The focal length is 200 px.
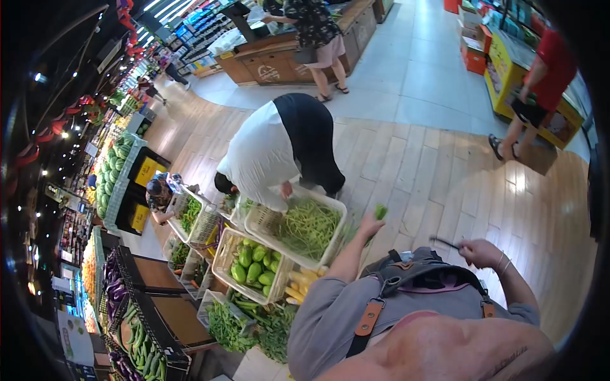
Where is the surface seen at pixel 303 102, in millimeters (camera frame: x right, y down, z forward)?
(-15, -436, 853)

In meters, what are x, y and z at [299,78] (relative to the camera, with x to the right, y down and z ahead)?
(-0.090, -1.502, 2.218)

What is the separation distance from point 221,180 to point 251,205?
1.334 ft

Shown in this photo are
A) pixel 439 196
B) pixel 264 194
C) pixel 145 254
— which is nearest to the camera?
pixel 264 194

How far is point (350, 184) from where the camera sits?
63.03 inches

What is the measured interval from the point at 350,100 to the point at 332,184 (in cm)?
111.6

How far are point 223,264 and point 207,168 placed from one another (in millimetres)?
1540

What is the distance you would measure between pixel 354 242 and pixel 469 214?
1.353 metres

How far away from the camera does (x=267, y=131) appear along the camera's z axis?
2.742ft

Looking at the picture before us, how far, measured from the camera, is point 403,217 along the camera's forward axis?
1383 millimetres

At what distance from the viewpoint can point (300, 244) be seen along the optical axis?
149.1 cm

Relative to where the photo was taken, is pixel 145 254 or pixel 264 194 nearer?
pixel 264 194

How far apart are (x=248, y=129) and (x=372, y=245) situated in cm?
118.0

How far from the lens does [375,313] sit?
8.50 inches

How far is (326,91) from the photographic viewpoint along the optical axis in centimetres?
203.0

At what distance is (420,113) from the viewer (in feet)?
5.499

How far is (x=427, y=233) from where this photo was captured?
128.4 cm

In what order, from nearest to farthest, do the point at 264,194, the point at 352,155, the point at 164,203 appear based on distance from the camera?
1. the point at 264,194
2. the point at 352,155
3. the point at 164,203

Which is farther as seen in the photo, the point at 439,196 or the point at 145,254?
the point at 145,254

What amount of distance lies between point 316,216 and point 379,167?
2.338ft

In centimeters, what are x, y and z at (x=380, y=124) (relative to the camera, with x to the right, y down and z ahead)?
(76.3, -72.3, 182.6)

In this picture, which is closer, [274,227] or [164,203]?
[274,227]

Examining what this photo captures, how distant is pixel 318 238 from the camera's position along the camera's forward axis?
51.25 inches
